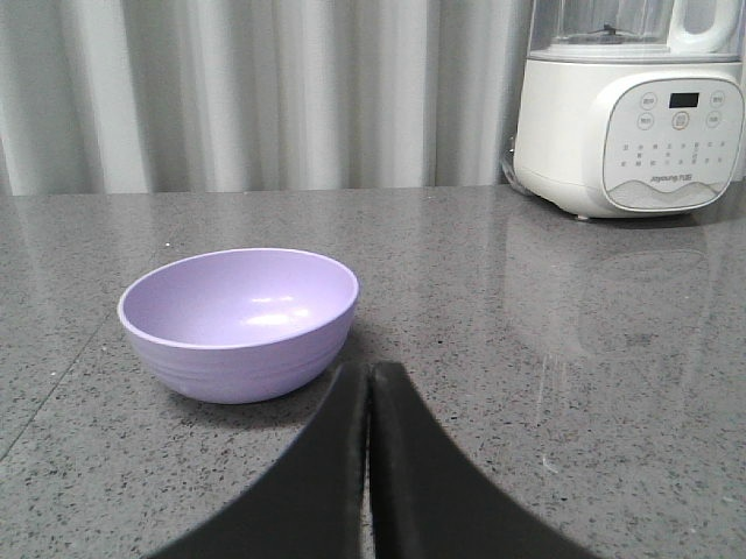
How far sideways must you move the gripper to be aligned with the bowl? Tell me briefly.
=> Looks like 3.5 inches to the left.
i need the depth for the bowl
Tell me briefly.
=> Approximately 14.9 inches.
